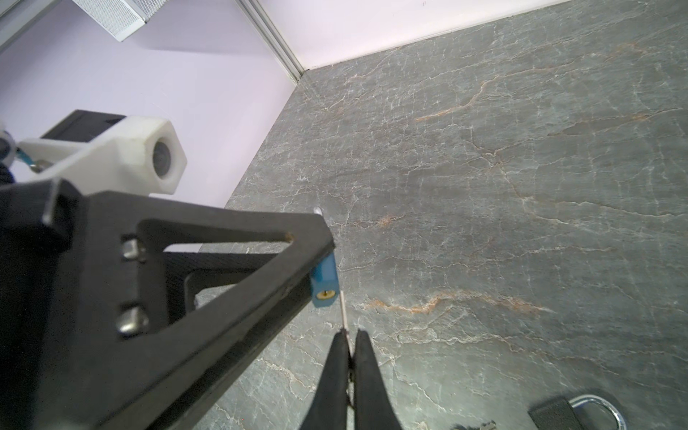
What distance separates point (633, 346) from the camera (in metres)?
0.174

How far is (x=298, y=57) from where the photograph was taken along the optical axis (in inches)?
27.15

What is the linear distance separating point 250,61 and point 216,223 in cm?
68.2

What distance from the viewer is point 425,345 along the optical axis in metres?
0.243

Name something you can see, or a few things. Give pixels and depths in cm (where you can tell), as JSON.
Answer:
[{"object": "brass keyway", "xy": [325, 294], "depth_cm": 10.3}, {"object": "thin silver key", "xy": [342, 312]}]

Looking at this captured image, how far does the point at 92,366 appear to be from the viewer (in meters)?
0.057

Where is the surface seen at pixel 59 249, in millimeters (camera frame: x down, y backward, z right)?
(9, -69, -78)

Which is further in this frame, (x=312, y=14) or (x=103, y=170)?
(x=312, y=14)

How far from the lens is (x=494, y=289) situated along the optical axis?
232mm

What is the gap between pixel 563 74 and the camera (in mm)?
286

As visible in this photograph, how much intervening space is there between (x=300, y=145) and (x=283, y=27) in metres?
0.344

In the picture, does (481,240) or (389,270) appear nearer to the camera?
(481,240)

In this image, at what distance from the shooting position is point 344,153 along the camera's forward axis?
1.424ft

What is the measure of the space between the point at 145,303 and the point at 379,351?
242 mm

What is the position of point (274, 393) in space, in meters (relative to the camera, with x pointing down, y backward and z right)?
(0.204, -0.306, -0.084)

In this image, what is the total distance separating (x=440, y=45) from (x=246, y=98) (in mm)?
470

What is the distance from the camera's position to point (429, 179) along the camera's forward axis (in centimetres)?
32.1

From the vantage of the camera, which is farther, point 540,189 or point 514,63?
point 514,63
